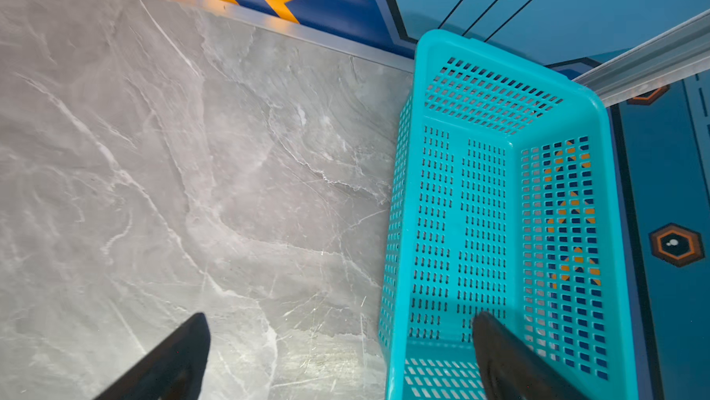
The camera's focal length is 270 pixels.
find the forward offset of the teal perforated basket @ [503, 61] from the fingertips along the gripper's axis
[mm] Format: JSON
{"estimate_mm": 257}
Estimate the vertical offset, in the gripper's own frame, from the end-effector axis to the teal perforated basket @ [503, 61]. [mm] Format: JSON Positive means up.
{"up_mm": 63}
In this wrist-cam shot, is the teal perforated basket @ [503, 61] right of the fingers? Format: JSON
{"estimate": true}
